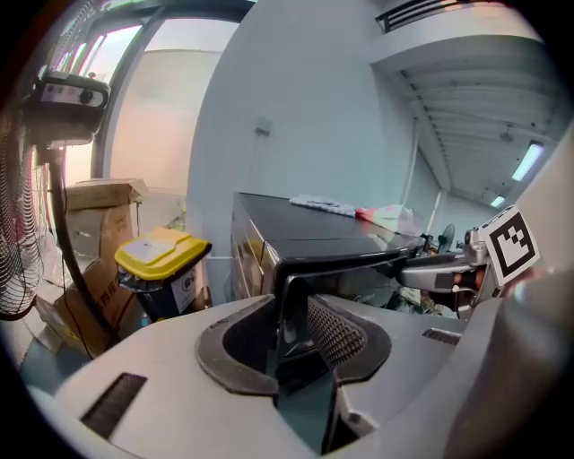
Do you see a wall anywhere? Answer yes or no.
yes
